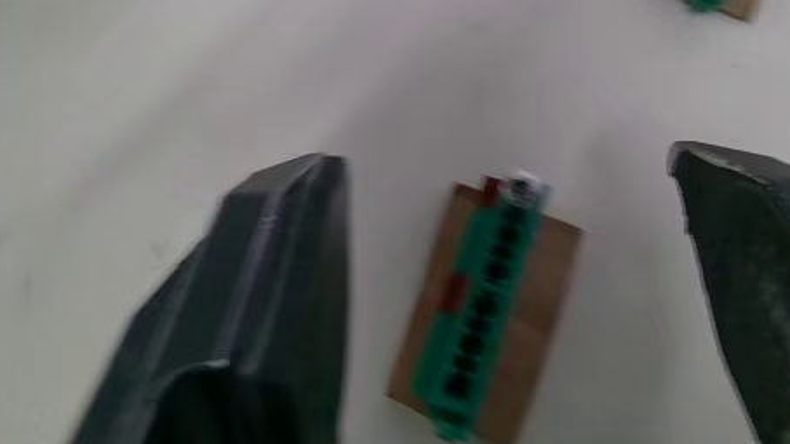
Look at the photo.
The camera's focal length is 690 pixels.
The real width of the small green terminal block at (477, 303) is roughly 0.5 inches.
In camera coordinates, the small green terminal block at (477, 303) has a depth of 4.6 inches.
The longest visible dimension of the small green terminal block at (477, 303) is 1.8 inches.
